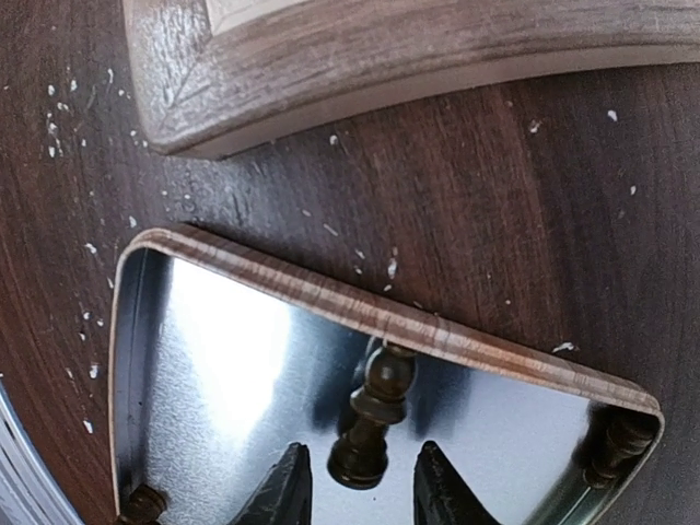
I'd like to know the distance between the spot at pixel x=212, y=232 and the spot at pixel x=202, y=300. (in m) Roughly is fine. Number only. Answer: 0.02
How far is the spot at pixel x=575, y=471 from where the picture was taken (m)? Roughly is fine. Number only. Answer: 0.10
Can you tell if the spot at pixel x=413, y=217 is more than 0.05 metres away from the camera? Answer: yes
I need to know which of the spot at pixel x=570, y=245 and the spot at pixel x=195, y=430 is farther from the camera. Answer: spot at pixel x=195, y=430
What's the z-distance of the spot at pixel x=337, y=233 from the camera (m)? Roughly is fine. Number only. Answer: 0.09
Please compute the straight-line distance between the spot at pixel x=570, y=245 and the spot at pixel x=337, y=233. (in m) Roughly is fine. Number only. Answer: 0.06
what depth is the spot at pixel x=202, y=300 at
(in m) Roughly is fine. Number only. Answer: 0.10
